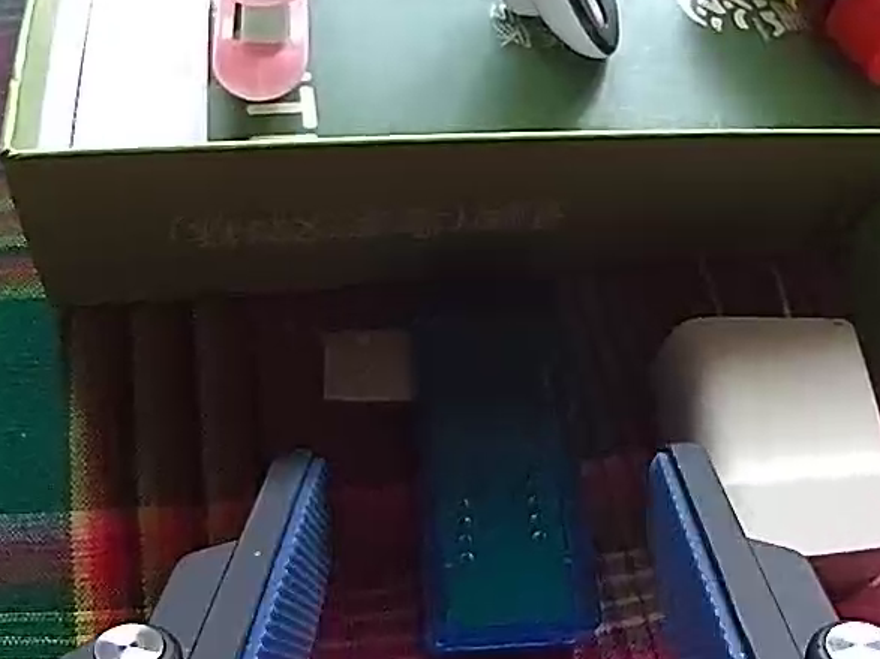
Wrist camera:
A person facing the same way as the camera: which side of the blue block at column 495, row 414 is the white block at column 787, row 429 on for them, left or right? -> right
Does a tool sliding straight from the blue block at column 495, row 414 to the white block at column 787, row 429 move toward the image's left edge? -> no
